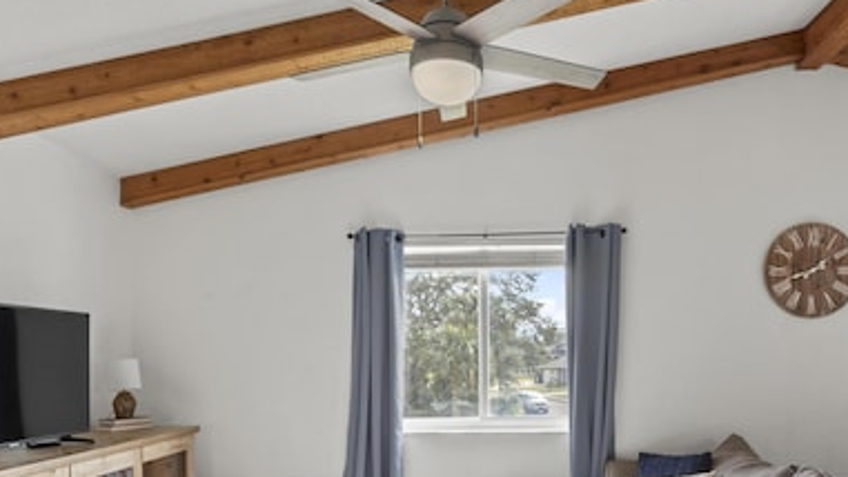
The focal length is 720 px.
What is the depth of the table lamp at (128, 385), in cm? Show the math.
Endpoints: (130, 356), (124, 420)
Physical size ≈ 36.6 cm
Size in the image = √((130 − 124)² + (420 − 356)²) = 64 px
Depth = focal length × physical size ÷ size in the image = 720 × 36.6 ÷ 64 = 411.8 cm
